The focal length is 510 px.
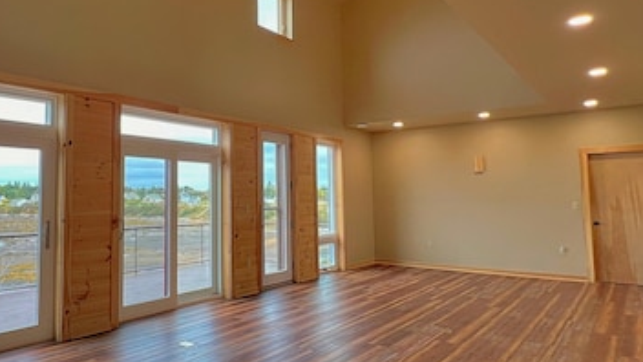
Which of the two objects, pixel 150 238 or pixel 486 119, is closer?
pixel 150 238

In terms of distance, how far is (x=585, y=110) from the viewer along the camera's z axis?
8.05 metres

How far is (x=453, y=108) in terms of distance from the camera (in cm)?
781

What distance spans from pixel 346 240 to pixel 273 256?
70.9 inches

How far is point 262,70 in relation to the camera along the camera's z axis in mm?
6673

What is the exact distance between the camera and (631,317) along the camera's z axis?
5.74 metres

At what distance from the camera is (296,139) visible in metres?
7.35

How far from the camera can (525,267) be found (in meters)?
8.29

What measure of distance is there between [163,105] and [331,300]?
2.96m

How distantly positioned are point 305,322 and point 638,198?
17.7 feet

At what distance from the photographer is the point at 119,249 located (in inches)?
184

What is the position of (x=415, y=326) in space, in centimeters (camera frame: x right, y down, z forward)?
(83, 135, 500)

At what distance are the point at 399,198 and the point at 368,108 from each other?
1776 mm

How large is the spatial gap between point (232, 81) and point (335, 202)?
3.12 meters

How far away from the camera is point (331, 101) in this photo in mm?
8270

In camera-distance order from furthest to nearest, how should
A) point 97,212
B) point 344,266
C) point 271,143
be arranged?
point 344,266
point 271,143
point 97,212

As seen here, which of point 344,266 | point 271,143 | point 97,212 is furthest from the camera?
point 344,266

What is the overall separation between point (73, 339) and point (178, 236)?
1.61m

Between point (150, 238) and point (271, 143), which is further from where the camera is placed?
point (271, 143)

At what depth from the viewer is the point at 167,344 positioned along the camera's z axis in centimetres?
415

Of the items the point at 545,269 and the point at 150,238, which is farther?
the point at 545,269

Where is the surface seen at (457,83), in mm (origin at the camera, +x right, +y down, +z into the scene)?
(1923, -1447, 7776)

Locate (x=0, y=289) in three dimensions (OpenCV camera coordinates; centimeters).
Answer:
(-261, 89, 381)
